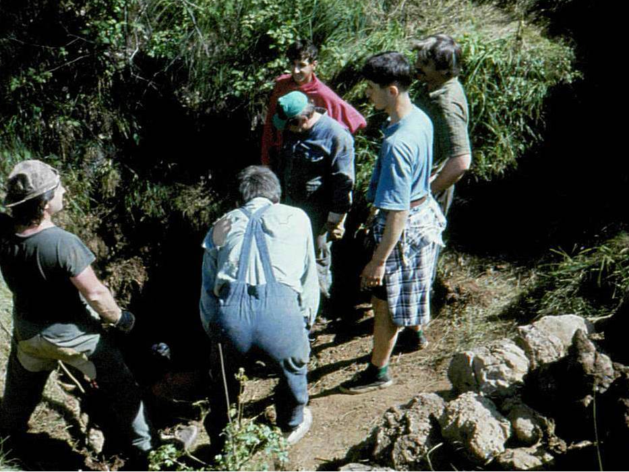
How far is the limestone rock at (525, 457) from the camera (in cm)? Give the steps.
Endpoints: (491, 461), (553, 459)
Real span ≈ 26.8 cm
Span in pixels = √((553 - 491)² + (461 - 459)²) = 62 px
Focal length ≈ 650 px
Distance from the camera = focal length · real span / span in pixels = 650 · 26.8 / 62 = 281.0 cm
